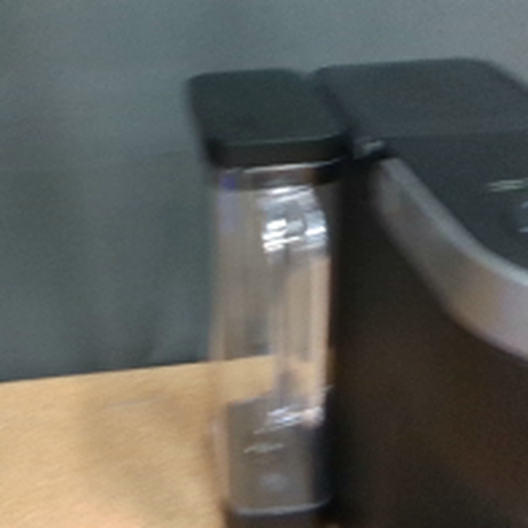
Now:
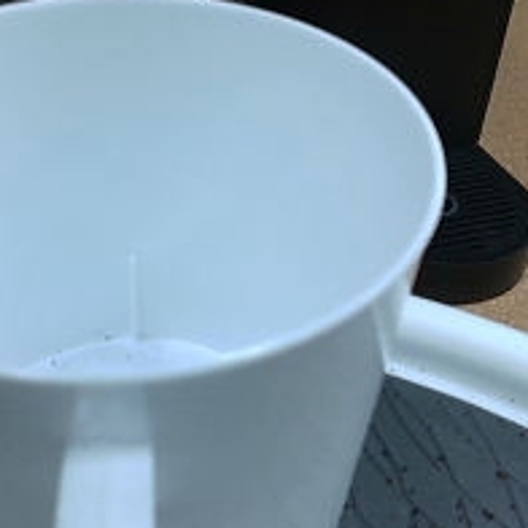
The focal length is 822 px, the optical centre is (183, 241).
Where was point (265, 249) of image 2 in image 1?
out of view
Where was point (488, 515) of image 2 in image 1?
out of view
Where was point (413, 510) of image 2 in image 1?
out of view
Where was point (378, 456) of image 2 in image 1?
out of view
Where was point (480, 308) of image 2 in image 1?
out of view
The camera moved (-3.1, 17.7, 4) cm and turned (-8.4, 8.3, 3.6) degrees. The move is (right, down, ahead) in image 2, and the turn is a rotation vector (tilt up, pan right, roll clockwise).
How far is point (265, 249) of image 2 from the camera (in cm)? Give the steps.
In image 1: out of view, so can't triangulate
Estimated depth: about 13.7 cm
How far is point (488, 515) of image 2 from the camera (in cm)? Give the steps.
In image 1: out of view, so can't triangulate
Estimated depth: about 14.8 cm
